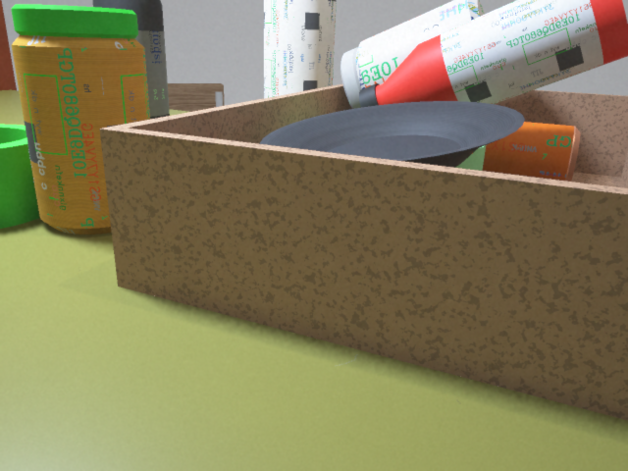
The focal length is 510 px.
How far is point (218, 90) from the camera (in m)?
2.031
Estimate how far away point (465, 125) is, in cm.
29.7
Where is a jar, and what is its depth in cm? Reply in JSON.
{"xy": [75, 99], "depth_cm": 27.4}
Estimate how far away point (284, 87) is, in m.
0.539
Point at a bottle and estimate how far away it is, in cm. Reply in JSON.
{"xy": [508, 53], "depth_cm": 32.1}
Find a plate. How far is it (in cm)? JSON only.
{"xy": [403, 130], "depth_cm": 32.2}
